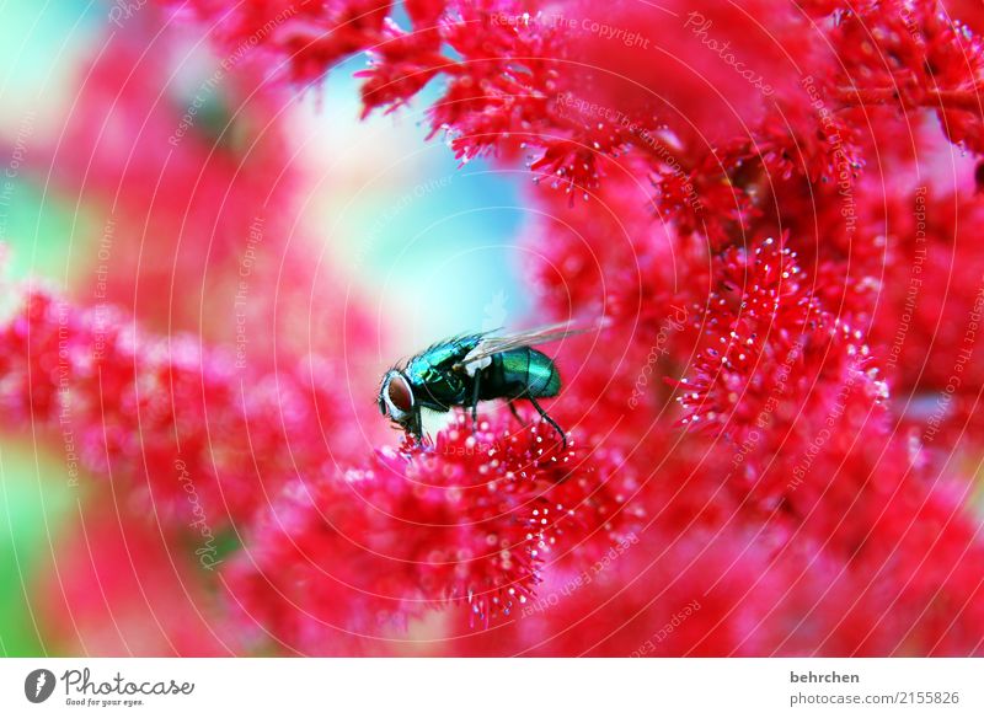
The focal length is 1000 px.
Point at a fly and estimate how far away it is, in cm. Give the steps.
Position in the image: (474, 376)
Opposite edges: (378, 398), (589, 330)
Span in pixels = sqrt((589 - 378)^2 + (398 - 330)^2) = 222 px
Actual span: about 1.1 cm
Distance from the camera = focal length * actual span / span in pixels = 1000 * 1.1 / 222 = 5.0 cm
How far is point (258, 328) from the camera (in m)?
0.053
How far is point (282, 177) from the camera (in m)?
0.053
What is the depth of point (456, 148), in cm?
5.3
